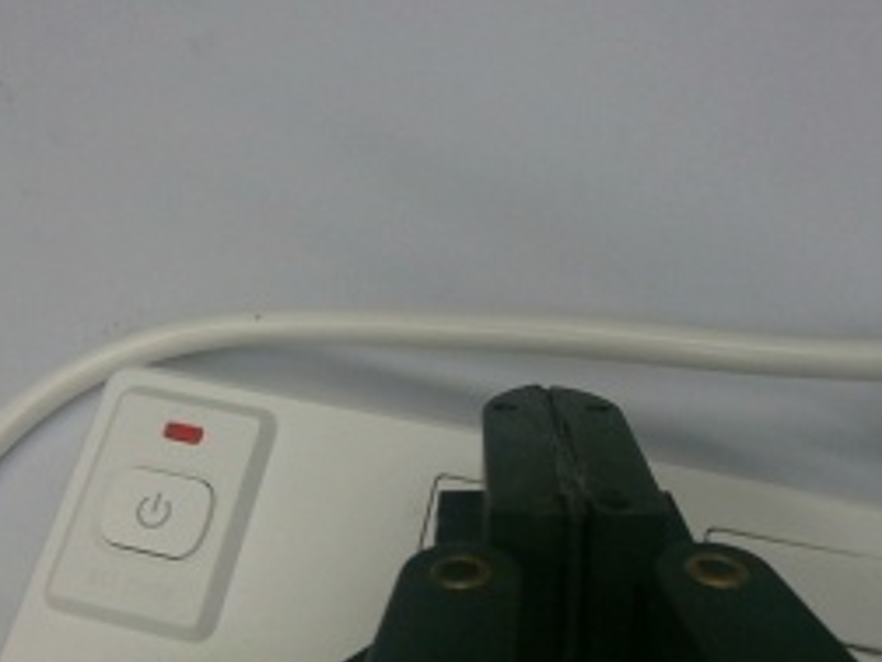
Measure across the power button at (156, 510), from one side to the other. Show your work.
True size ≈ 1.2 cm
Edge pixels: (149, 550), (164, 474)
Apparent size = √((164 - 149)² + (550 - 474)²) = 77 px
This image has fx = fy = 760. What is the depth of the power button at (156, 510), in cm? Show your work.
Depth = focal length × true size / apparent size = 760 × 1.2 / 77 = 11.8 cm
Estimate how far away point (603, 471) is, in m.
0.083
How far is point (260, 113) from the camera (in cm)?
18.6
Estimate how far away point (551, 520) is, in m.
0.077
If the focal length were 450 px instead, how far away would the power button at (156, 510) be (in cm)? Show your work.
Depth = focal length × true size / apparent size = 450 × 1.2 / 77 = 7.0 cm
